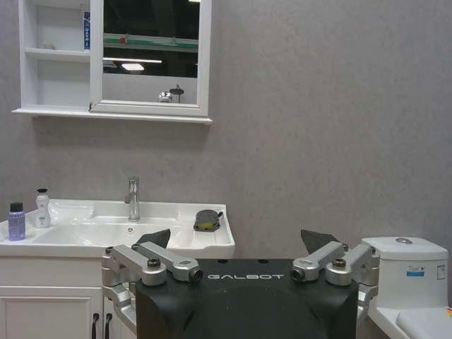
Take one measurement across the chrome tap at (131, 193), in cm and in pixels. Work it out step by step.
Real size ≈ 19.3 cm
Edges: (131, 177), (132, 221)
Apparent size = √((132 - 131)² + (221 - 177)²) = 44 px
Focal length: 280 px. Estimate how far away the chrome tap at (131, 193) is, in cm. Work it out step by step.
Distance = focal length · real size / apparent size = 280 · 19.3 / 44 = 122.8 cm
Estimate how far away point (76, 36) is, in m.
1.17
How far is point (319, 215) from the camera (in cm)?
134.2
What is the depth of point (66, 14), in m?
1.15
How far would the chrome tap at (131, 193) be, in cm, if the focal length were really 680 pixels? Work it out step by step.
Distance = focal length · real size / apparent size = 680 · 19.3 / 44 = 298.3 cm
